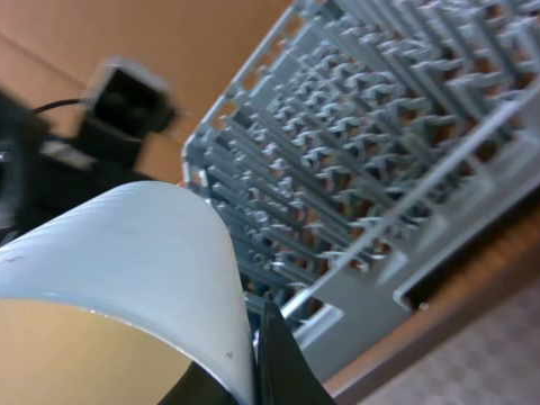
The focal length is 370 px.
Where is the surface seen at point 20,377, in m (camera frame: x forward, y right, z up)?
(0.101, -0.073, -0.051)

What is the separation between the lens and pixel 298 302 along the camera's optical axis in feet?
0.955

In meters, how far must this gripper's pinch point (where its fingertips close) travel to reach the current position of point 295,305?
0.205

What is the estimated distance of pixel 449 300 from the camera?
30.4 centimetres

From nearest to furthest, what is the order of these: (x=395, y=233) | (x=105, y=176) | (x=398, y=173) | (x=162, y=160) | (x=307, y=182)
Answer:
(x=105, y=176), (x=395, y=233), (x=398, y=173), (x=307, y=182), (x=162, y=160)

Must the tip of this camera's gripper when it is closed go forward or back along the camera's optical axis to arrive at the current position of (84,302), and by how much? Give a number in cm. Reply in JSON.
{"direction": "back", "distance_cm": 3.7}

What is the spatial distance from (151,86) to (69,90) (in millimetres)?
653

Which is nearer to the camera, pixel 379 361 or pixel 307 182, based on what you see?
pixel 379 361

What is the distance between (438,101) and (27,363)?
0.408 meters

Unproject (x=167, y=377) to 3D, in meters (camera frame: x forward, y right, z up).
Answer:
(0.112, -0.032, -0.055)

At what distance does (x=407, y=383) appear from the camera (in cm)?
30.0

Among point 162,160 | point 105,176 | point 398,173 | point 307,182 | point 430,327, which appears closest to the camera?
point 105,176

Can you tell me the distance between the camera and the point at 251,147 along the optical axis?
59.9cm

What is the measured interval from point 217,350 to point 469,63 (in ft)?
1.357

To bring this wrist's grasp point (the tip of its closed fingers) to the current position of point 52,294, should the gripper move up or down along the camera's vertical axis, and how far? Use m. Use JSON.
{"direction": "up", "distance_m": 0.019}

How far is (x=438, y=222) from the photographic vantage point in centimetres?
27.8

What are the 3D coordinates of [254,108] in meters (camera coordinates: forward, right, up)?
(0.647, -0.028, 0.167)

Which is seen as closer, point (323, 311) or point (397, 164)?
point (323, 311)

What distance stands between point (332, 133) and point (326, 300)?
0.275 meters

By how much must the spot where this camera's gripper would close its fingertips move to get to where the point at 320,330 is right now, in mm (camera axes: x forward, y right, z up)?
(221, 49, -75)

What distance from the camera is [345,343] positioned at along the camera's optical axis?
0.328 meters

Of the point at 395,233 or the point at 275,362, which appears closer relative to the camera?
the point at 275,362

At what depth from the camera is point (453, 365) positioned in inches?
11.10

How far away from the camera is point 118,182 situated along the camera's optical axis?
0.244m

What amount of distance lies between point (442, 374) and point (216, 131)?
0.544 meters

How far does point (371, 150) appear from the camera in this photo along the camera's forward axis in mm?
436

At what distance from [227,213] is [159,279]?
476 millimetres
